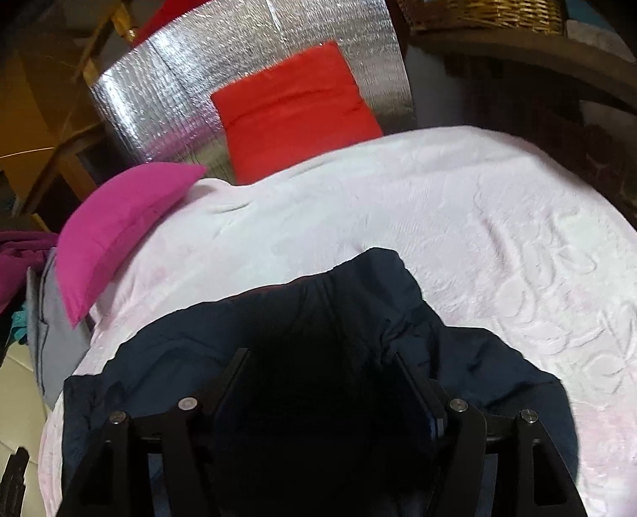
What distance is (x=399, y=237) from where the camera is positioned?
255 mm

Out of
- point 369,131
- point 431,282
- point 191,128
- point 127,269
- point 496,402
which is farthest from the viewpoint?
point 191,128

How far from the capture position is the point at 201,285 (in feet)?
1.085

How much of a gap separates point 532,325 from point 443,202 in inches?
6.72

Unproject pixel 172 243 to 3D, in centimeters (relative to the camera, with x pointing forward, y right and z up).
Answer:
(39.5, -24.8, 3.0)

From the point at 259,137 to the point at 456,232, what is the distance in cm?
48.7

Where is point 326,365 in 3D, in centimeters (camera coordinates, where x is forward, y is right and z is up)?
(14.2, 0.5, -6.2)

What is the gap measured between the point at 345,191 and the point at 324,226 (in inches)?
2.84

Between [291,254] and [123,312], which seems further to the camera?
[123,312]

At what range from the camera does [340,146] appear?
0.513 m

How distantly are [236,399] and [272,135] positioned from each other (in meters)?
0.566

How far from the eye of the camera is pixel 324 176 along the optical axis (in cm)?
40.8

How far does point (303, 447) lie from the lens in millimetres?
109

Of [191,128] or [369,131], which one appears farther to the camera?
[191,128]

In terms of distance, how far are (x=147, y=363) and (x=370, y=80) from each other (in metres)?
0.790

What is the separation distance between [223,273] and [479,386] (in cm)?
31.3

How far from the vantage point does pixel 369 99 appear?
2.117 feet

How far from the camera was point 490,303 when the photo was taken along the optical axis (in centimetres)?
16.8

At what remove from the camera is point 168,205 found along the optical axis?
0.384 m

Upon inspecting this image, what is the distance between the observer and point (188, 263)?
0.382 metres

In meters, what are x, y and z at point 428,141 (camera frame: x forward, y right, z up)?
(0.407, 0.197, 0.217)

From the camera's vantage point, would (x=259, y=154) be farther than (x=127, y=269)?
Yes

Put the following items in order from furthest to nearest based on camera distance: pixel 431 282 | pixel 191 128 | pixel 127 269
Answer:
pixel 191 128 > pixel 127 269 > pixel 431 282
